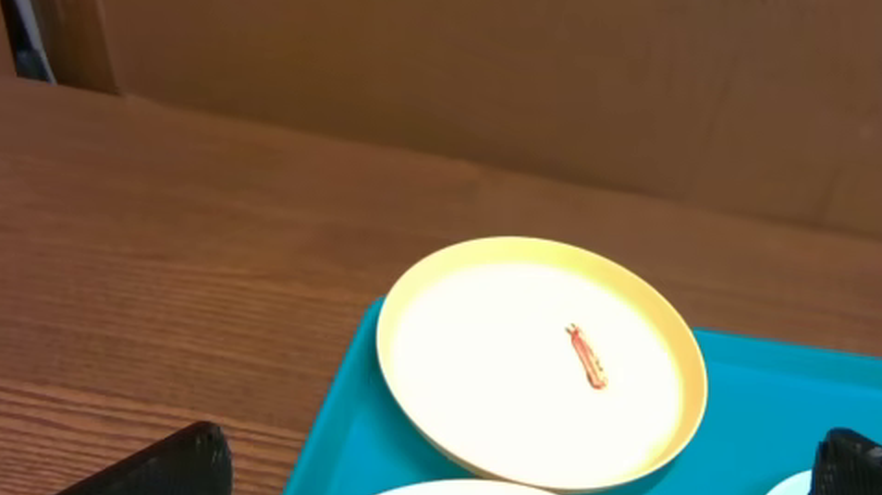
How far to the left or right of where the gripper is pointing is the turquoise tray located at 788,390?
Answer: Close to 6.7 inches to the right.
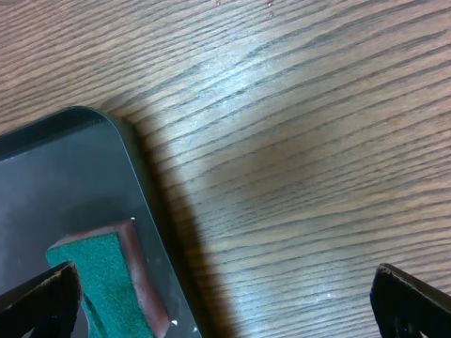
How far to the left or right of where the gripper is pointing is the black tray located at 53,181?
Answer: Close to 5.0 inches to the left.
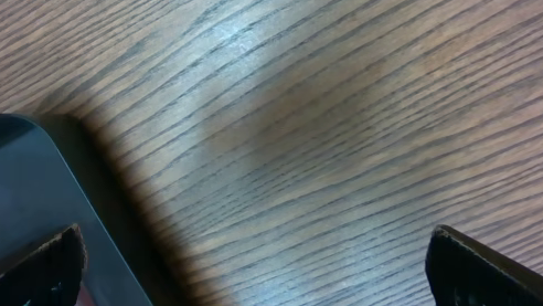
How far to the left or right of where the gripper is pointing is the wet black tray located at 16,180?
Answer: Close to 5.7 inches to the left.
